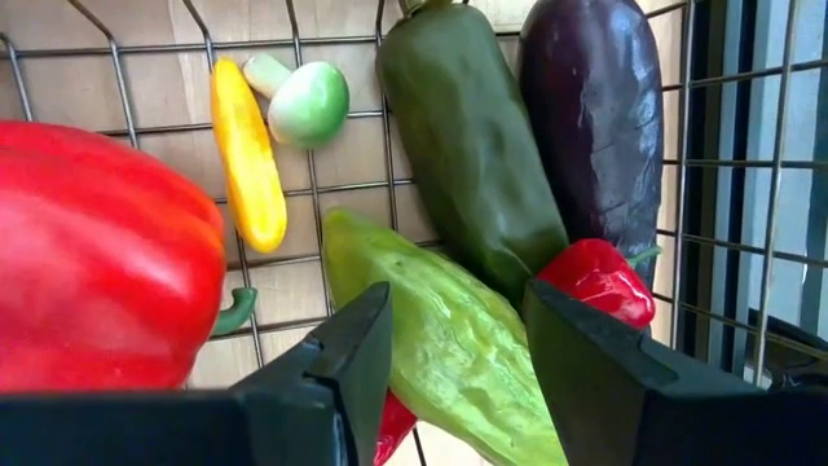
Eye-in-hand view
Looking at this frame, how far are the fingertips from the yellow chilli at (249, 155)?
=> 82 millimeters
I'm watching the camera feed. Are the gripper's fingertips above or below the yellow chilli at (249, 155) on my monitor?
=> below
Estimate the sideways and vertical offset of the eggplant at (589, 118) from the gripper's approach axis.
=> right 44 millimeters and up 44 millimeters
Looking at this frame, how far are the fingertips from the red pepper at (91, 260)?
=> 81 millimeters
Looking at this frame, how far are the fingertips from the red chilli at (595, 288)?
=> 45 millimeters
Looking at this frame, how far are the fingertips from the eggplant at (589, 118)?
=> 72 millimeters
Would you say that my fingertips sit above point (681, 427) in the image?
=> yes
